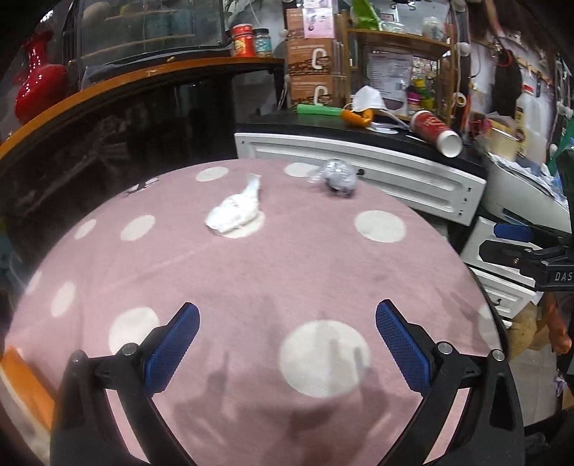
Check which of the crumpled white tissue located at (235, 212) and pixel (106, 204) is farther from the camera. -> pixel (106, 204)
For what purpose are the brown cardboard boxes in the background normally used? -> Storing or shipping goods.
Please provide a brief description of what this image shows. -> Black gripper fingers extend over a pink tabletop with white polka dots, on which two crumpled items lie, with a cluttered counter holding boxes, cans and other items in the background.
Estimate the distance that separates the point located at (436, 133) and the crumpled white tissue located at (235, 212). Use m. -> 0.48m
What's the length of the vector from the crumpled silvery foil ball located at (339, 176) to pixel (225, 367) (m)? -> 0.28m
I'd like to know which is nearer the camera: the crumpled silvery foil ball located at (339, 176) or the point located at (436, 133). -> the crumpled silvery foil ball
